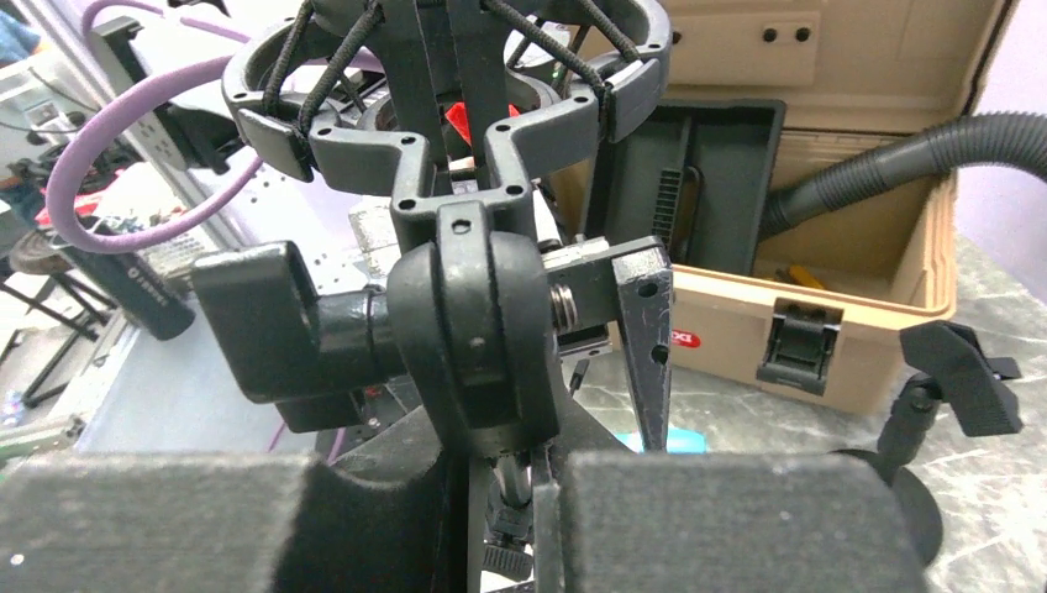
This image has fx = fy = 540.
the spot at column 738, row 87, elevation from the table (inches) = 9.2
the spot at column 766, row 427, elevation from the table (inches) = 0.0
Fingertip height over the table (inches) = 16.0
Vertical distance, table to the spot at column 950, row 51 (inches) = 10.5
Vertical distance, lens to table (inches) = 20.5
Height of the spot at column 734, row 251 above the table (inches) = 3.5
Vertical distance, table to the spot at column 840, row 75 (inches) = 9.6
